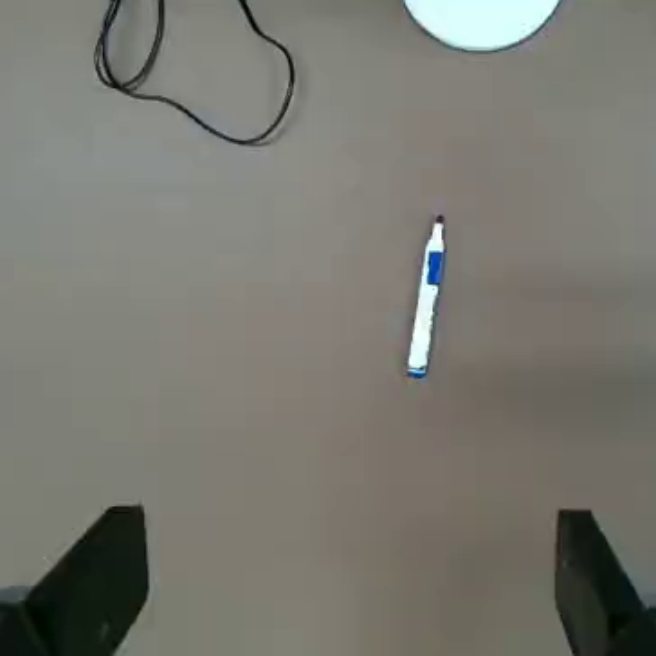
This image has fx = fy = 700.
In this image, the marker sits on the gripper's right.
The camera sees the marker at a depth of fifty-nine centimetres.
